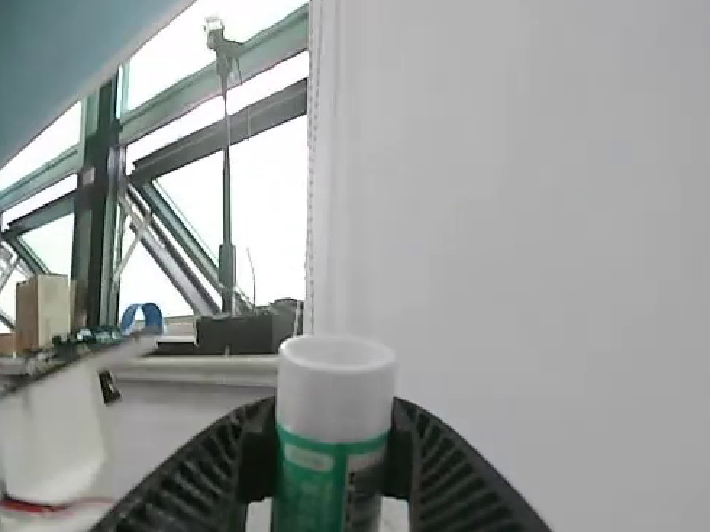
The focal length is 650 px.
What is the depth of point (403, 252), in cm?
64.5
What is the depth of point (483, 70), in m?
0.600
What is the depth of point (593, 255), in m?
0.501
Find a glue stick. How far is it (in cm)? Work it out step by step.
Position in the image: (328, 513)
Endpoints: (278, 479), (379, 486)
Size in pixels = sqrt((379 - 278)^2 + (486 - 479)^2) = 101 px
Physical size ≈ 1.8 cm
Depth = focal length * physical size / size in pixels = 650 * 1.8 / 101 = 11.6 cm
